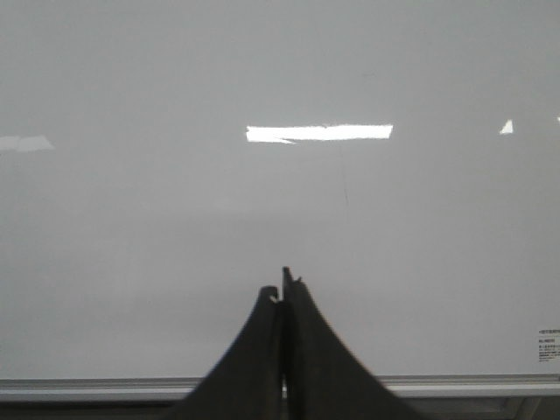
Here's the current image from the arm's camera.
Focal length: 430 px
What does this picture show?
A dark gripper points toward a large, blank, glossy whiteboard with a metal strip along its bottom edge.

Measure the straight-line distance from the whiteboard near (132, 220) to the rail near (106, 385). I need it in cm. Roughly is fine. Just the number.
14

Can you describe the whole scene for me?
A large whiteboard with nothing written on it fills nearly the whole view, with bright reflections on its glossy surface and a small printed label near its lower right corner. A silvery metal strip runs along its bottom edge, with a darker area below. In the foreground, the blurry dark fingers of a gripper reach up from the bottom of the picture.

